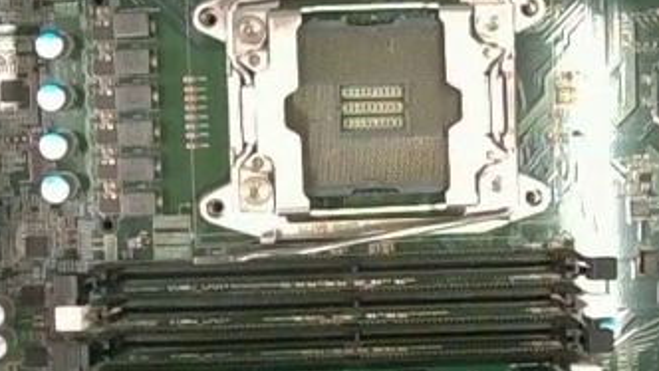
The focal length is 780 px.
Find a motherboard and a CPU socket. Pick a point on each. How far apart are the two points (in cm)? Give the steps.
Motherboard: pixel (270, 120), depth ≈ 22.6 cm
CPU socket: pixel (372, 84), depth ≈ 23.1 cm
Gap across the image ≈ 3.1 cm
Depth gap = 23.1 - 22.6 = 0.5 cm
Straight-line distance = √(gap across the image² + depth gap²) = √(3.1² + 0.5²) = 3.1 cm
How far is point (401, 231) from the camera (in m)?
0.23
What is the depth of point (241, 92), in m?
0.23
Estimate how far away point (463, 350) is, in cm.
23.6
